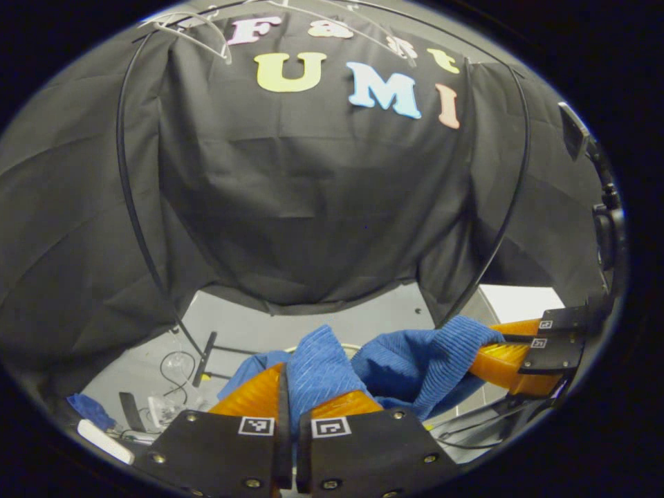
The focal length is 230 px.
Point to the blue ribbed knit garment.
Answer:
(402,360)

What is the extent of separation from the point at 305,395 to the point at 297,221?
2.845 feet

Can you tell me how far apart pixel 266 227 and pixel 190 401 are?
1.034 meters

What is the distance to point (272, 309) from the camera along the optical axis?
43.69 inches

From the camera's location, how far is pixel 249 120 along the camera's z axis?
701 millimetres

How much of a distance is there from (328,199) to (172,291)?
3.066 feet

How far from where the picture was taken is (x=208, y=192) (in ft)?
2.644

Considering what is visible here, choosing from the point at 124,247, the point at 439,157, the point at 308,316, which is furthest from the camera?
the point at 308,316

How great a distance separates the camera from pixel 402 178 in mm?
900

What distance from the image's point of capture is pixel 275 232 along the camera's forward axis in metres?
0.931

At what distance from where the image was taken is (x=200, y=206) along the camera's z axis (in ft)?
2.732

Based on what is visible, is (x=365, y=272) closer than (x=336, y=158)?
No

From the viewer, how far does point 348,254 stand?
1.060 metres

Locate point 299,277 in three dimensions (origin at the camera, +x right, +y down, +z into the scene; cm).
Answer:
(-16.1, 16.3, 108.2)

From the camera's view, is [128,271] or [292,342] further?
[292,342]

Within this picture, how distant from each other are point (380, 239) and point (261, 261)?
0.584 m

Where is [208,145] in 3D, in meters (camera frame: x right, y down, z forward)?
(-0.490, -0.500, 0.722)

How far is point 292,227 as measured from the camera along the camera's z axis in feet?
3.054
